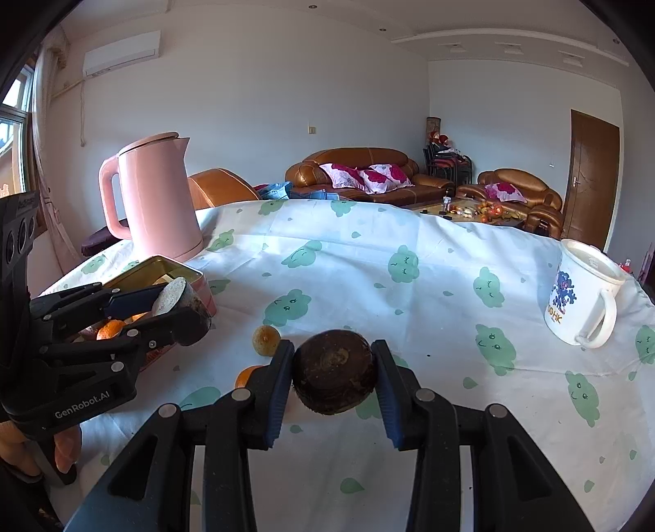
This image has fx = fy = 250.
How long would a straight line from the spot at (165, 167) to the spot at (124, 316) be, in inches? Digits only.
11.8

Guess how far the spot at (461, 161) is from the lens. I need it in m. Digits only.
3.227

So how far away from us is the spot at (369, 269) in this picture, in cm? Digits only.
32.7

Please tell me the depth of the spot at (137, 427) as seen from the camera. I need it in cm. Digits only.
13.0

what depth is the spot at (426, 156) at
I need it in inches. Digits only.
140.5

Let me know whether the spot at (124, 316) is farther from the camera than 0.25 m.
No.

